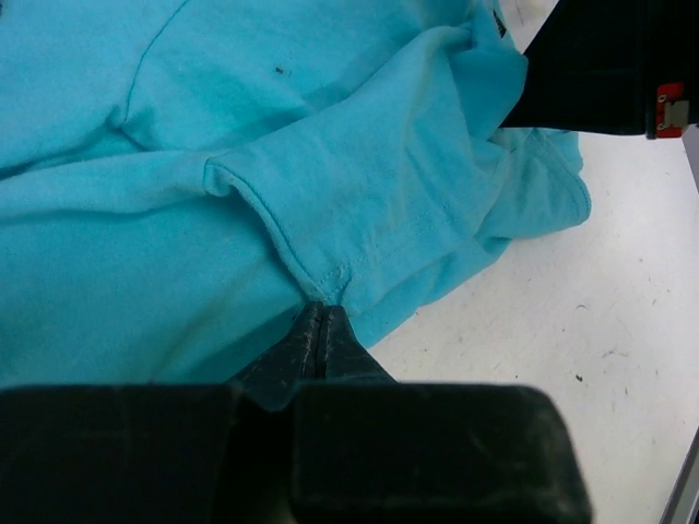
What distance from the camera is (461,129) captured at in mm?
182

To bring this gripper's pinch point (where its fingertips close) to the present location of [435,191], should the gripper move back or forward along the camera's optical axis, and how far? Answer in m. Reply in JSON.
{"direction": "forward", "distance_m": 0.026}

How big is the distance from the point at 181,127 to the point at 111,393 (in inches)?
4.88

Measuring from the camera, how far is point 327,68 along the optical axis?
17.4 centimetres

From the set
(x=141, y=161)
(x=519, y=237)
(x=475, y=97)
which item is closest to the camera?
(x=141, y=161)

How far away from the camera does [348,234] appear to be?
0.150 m

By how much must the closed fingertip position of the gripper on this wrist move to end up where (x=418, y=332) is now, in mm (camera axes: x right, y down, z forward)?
(41, 14, 48)

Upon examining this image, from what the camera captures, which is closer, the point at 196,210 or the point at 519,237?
the point at 196,210

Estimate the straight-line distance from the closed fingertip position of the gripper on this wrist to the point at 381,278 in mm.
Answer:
26

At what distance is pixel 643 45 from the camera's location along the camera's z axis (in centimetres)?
15.2

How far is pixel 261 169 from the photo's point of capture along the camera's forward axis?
0.411 ft

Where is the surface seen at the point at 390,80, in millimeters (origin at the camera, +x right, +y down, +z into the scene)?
(18, -69, 158)

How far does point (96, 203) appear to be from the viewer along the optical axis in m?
0.118

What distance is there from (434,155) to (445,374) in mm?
102

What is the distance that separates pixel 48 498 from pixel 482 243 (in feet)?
0.662

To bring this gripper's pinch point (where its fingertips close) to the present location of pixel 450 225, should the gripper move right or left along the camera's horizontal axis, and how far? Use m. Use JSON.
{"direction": "right", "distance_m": 0.051}

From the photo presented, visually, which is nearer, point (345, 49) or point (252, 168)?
point (252, 168)

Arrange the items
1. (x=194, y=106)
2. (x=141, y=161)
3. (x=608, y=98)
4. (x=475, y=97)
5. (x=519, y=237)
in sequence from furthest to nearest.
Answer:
(x=519, y=237) > (x=475, y=97) > (x=608, y=98) > (x=194, y=106) > (x=141, y=161)

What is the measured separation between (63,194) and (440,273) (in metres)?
0.142

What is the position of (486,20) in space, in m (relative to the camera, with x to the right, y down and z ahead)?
(0.068, -0.115, 0.199)

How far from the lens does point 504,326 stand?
0.231 metres

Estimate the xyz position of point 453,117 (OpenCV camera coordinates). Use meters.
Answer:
(0.048, -0.064, 0.182)

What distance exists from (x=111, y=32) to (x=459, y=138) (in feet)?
0.430

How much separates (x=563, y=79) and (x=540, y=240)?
0.099 meters

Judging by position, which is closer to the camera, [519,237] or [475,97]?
[475,97]

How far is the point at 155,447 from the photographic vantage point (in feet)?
0.133

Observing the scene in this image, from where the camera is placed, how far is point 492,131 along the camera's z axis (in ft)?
0.672
